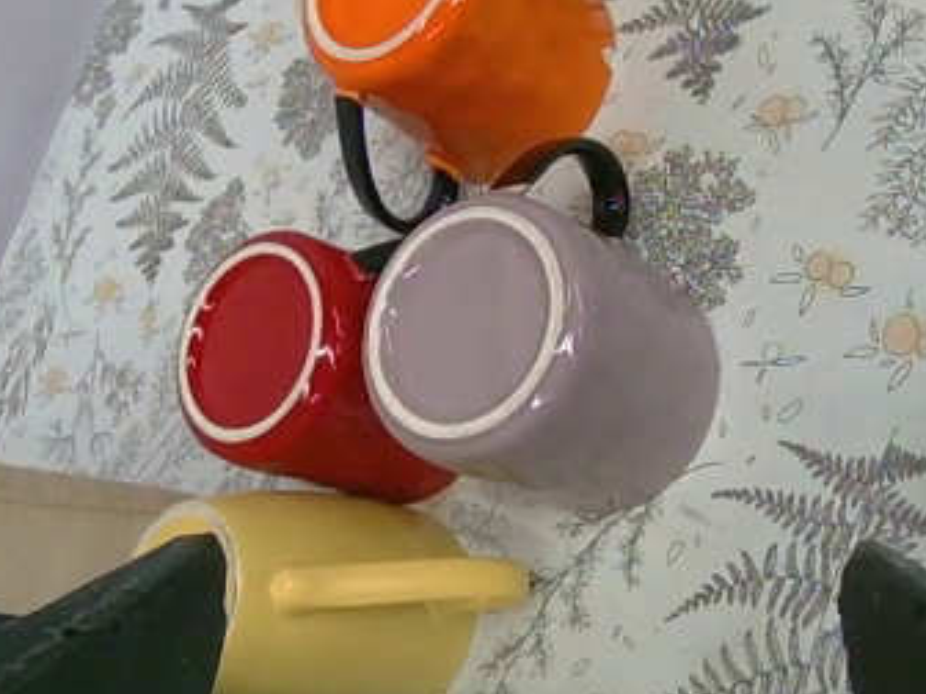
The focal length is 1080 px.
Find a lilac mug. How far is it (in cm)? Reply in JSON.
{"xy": [538, 359], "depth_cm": 29.7}
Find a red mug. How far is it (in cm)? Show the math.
Position in the image: (274, 395)
Opposite edges: (261, 238), (330, 485)
Size in pixels = √((330 - 261)² + (485 - 238)²) = 256 px
Actual size ≈ 8.8 cm
Distance = focal length × actual size / size in pixels = 1080 × 8.8 / 256 = 37.1 cm
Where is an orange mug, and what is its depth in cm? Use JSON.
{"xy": [445, 17], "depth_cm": 34.7}
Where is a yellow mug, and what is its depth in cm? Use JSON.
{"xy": [354, 596], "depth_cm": 32.8}
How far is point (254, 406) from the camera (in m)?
0.354
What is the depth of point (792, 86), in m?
0.367
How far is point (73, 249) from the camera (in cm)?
58.3
